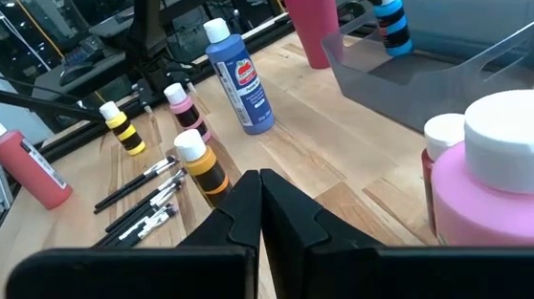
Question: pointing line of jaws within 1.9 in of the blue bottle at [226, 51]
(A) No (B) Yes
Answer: (B) Yes

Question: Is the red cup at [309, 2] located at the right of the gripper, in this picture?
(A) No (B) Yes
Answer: (B) Yes

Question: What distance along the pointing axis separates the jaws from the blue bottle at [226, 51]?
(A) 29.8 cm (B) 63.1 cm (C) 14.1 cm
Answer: (A) 29.8 cm

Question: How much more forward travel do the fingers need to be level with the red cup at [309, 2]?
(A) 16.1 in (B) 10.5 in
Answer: (A) 16.1 in

